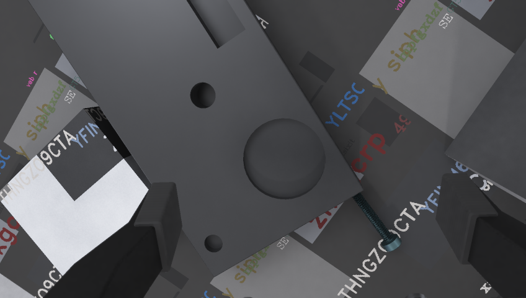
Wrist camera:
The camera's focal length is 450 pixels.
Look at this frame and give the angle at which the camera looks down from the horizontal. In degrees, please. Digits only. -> 79
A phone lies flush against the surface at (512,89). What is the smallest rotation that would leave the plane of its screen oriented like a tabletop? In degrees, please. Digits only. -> 90
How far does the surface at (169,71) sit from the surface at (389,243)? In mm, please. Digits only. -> 163
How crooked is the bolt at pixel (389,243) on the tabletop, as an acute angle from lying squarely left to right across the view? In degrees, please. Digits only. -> 53
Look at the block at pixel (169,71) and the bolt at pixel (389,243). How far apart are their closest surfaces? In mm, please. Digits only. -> 3
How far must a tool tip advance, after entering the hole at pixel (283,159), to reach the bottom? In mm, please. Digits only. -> 5
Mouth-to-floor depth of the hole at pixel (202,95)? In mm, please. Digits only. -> 16
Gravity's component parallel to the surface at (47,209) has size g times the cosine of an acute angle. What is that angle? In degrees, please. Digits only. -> 77
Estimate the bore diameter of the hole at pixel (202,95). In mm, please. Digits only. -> 14
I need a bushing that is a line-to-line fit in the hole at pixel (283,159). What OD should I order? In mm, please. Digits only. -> 46
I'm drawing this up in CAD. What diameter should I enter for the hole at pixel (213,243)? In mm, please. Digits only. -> 11
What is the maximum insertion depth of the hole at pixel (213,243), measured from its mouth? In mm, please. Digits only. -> 6
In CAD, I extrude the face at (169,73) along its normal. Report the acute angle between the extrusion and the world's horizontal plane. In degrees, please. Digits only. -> 90
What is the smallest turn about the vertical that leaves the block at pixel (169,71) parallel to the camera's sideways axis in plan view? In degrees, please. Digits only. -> 57
